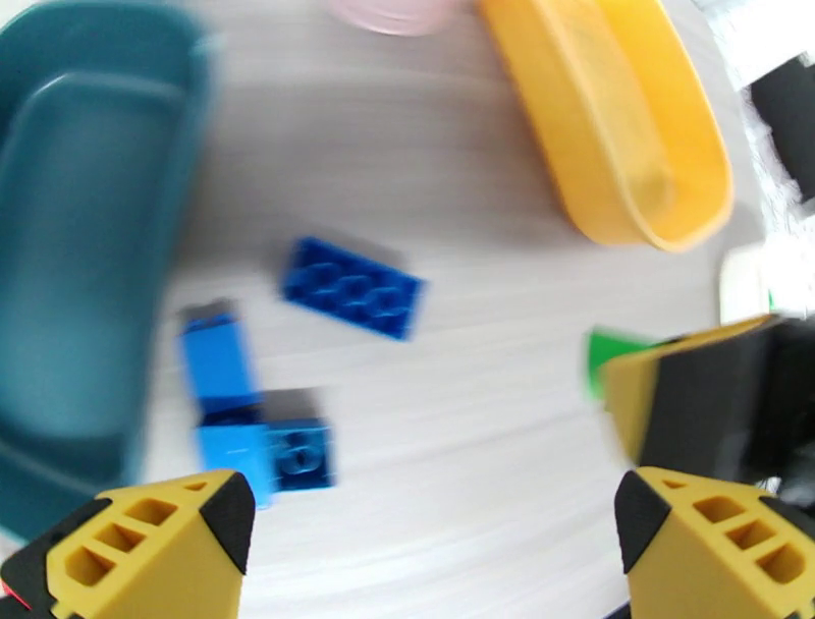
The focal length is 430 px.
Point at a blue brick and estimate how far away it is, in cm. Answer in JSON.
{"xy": [335, 282], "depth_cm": 19.2}
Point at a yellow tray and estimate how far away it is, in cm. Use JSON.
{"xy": [612, 95], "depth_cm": 29.7}
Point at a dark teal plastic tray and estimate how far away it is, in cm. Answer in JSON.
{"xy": [106, 80], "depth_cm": 15.4}
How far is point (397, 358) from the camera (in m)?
0.222
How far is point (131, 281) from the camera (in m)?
0.168
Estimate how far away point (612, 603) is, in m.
0.298
